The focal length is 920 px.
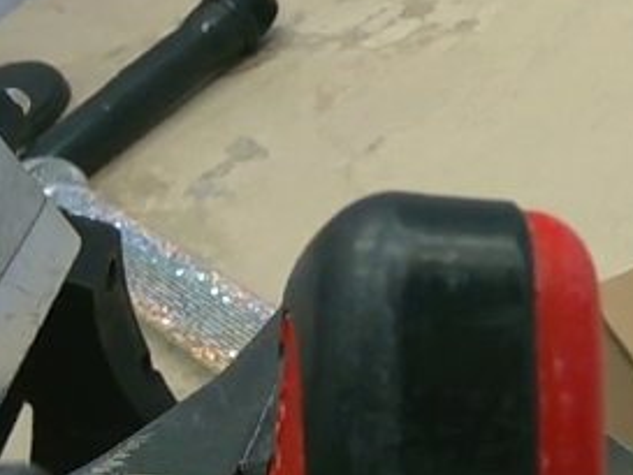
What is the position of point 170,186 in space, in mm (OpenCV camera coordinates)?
(-85, -30, 546)

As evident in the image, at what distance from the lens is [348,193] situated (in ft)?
1.62

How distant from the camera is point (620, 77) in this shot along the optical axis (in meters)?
0.50

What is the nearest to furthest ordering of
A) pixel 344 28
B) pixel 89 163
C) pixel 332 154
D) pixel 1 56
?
pixel 332 154 < pixel 89 163 < pixel 344 28 < pixel 1 56

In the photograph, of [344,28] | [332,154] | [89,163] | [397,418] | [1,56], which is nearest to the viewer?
[397,418]

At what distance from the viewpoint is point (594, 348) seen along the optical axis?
0.06m

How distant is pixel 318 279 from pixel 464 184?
0.42m

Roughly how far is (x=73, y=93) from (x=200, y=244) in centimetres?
23.8

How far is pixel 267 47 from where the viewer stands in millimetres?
641

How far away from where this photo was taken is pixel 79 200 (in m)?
0.49

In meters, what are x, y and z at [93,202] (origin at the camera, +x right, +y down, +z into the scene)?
(-0.115, -0.018, 0.486)

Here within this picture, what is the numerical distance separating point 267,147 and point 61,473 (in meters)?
0.33

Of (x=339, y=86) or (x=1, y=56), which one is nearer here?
(x=339, y=86)

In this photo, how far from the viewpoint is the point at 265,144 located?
55.0cm

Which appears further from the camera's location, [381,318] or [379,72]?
[379,72]

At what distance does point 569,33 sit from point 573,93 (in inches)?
2.54

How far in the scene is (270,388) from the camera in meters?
0.10

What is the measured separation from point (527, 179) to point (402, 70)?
0.14 metres

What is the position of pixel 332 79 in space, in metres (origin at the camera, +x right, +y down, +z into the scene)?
(0.011, -0.101, 0.583)

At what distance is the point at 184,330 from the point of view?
407 millimetres

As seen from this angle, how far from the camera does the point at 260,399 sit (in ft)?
0.33

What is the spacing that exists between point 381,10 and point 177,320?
1.034ft

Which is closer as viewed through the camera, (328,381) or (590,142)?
(328,381)
